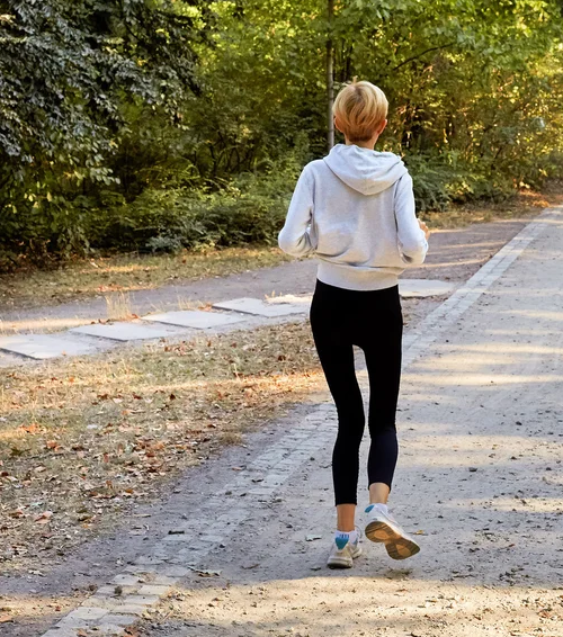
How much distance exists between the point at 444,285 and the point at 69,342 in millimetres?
4981

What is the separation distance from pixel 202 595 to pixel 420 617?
0.84 metres

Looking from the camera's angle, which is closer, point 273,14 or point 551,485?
point 551,485

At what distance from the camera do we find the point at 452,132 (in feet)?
80.4

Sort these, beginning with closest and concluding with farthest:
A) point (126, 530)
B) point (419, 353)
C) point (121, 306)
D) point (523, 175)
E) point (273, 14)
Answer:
point (126, 530) → point (419, 353) → point (121, 306) → point (273, 14) → point (523, 175)

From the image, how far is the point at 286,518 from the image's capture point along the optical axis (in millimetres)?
4813

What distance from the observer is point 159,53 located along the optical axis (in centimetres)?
1446

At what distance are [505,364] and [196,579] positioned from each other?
4681mm

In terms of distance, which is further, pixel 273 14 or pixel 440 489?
pixel 273 14

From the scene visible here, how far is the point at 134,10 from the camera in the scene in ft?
43.7

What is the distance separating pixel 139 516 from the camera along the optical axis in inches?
197

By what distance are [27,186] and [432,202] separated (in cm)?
1020

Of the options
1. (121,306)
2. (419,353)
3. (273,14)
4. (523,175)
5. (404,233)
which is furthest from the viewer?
(523,175)

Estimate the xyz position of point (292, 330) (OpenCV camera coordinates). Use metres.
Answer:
(0.10, 0.11, 9.90)

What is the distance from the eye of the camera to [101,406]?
23.5ft

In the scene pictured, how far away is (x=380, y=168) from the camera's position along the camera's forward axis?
393cm

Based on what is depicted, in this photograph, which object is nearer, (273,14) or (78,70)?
(78,70)

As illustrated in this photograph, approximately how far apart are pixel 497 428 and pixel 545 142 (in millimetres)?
20052

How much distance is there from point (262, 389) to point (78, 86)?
6.13m

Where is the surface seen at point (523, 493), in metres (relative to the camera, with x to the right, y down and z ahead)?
(1.18, 0.86, 5.07)

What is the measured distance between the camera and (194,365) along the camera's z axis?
331 inches

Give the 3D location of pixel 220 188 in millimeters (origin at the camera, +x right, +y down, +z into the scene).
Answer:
(-1081, -2291, 18257)

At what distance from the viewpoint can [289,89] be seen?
2130 centimetres
